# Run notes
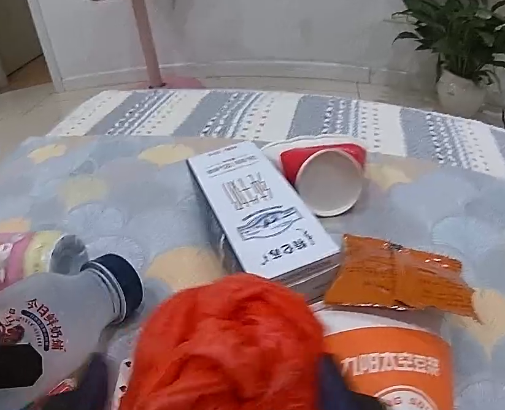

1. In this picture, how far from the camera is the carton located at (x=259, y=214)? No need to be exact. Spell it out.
twenty-three centimetres
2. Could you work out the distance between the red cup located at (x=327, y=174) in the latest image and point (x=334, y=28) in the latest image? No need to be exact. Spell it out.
one hundred thirty-nine centimetres
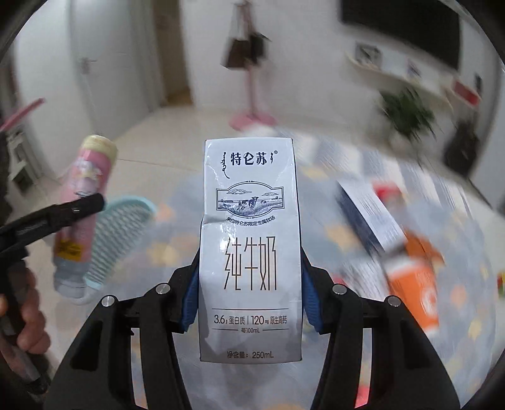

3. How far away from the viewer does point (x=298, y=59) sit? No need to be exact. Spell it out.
one hundred seventeen centimetres
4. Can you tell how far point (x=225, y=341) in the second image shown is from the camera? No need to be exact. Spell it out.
eight centimetres
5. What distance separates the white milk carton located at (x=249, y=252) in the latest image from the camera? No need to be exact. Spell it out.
ten centimetres
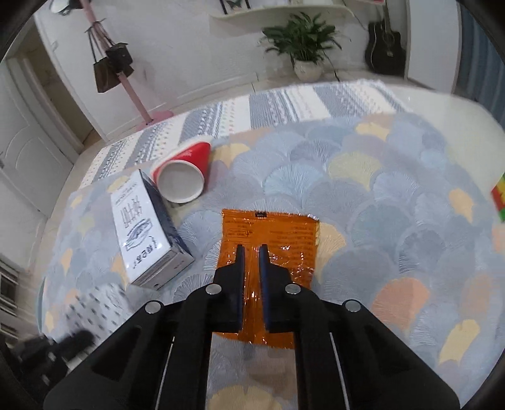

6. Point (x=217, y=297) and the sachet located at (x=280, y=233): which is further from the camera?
the sachet located at (x=280, y=233)
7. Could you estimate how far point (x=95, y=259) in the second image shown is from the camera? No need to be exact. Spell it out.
thirty-nine centimetres
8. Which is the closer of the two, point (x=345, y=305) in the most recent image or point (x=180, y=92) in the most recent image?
point (x=345, y=305) in the most recent image
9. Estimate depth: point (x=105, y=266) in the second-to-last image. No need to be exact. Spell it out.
forty-two centimetres
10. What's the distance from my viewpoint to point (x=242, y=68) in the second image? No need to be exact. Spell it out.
one hundred thirteen centimetres
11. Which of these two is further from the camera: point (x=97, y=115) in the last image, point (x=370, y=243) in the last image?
point (x=97, y=115) in the last image
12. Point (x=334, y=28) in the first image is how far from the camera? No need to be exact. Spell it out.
one hundred forty-two centimetres
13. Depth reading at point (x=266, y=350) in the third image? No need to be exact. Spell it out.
twelve centimetres
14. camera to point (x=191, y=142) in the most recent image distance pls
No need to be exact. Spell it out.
twenty-two centimetres
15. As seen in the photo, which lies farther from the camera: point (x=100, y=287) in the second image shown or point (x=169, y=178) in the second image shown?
point (x=169, y=178) in the second image shown
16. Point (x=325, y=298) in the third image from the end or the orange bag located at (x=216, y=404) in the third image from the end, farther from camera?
point (x=325, y=298) in the third image from the end
